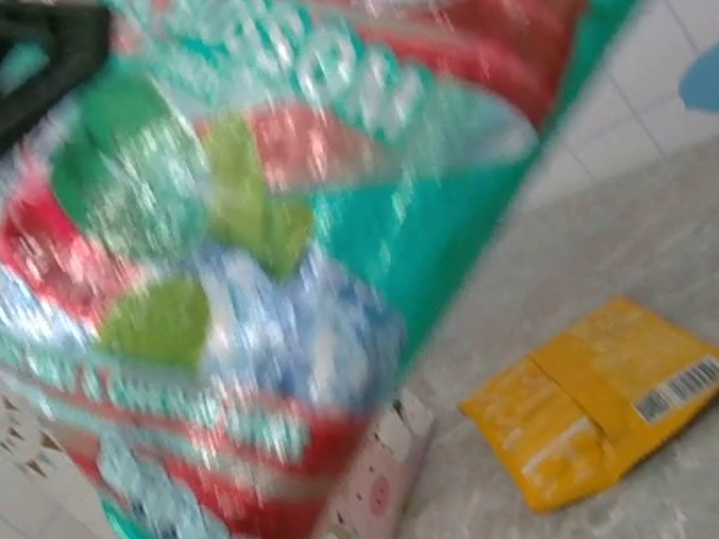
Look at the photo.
the yellow packet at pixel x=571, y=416 is the destination; in depth from the camera, the bag at pixel x=209, y=265 goes farther
the on-screen vertical direction for getting the yellow packet to the bag at pixel x=209, y=265 is up
Left/right direction to push the yellow packet to the bag at pixel x=209, y=265: left.
